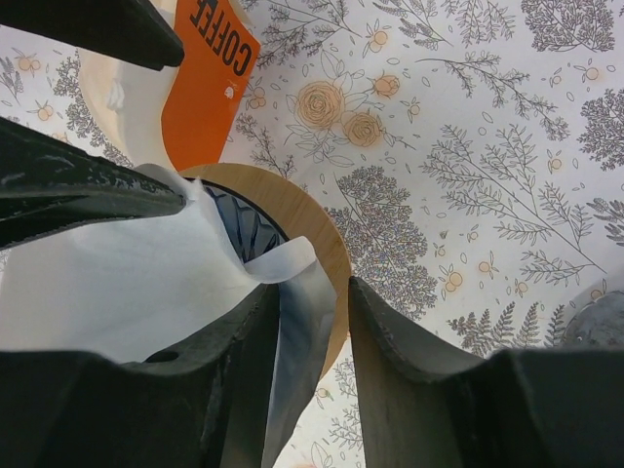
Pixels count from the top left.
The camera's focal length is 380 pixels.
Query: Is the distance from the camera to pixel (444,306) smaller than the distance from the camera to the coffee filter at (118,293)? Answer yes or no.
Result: No.
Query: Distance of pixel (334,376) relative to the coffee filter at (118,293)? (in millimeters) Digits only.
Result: 217
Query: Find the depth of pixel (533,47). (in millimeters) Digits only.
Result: 293
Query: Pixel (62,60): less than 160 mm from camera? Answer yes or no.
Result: No.
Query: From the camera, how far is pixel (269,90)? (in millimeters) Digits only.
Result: 315
